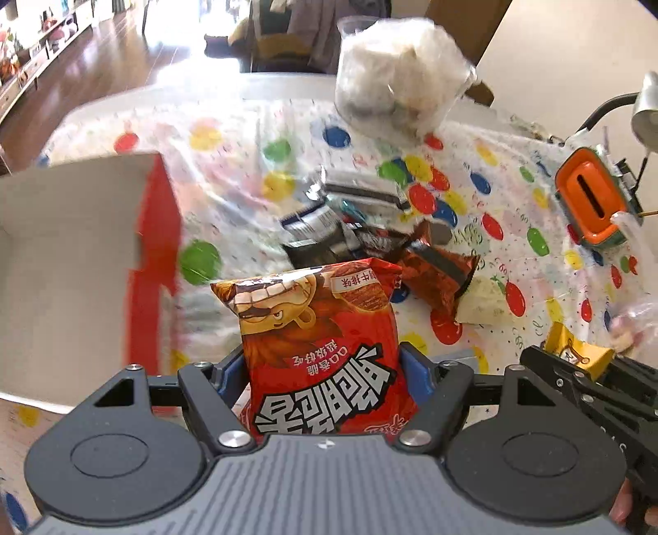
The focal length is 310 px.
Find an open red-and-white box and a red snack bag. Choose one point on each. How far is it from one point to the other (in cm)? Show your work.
Open red-and-white box: pixel (82, 264), depth ≈ 26.5 cm
Red snack bag: pixel (317, 342), depth ≈ 12.6 cm
Difference in the image plane ≈ 26.9 cm
Depth difference = 26.5 - 12.6 = 13.9 cm
Straight-line distance = √(difference in the image plane² + depth difference²) = √(26.9² + 13.9²) = 30.3 cm
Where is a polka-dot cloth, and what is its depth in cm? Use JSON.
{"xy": [255, 136], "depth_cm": 39.4}
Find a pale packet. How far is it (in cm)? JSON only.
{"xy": [481, 301], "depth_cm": 30.4}
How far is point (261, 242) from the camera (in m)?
0.323
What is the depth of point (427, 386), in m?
0.100
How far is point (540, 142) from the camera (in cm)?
56.5
